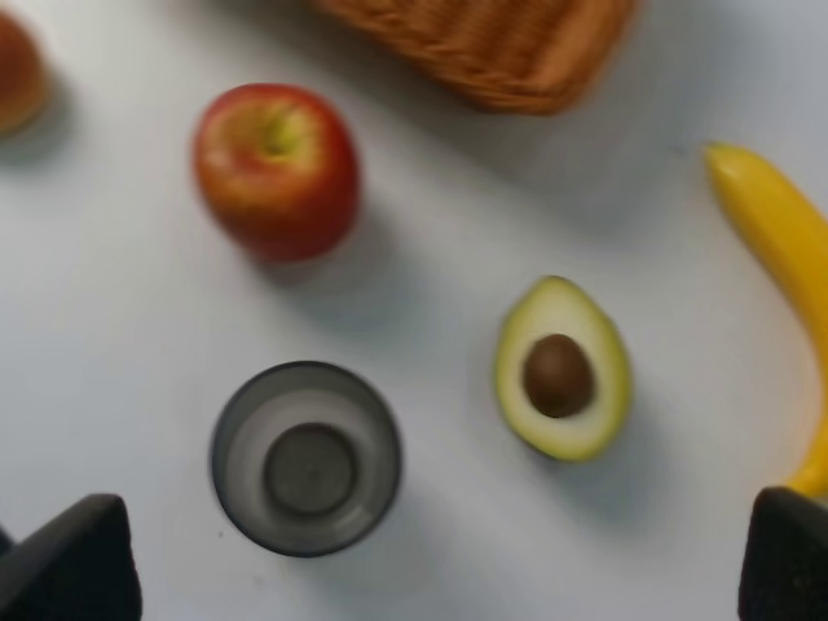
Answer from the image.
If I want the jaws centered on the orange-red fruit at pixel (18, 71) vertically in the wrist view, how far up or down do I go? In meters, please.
up by 0.034 m

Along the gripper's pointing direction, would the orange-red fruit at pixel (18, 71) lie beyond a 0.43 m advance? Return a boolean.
false

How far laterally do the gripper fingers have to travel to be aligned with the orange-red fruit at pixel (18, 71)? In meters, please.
left by 0.179 m

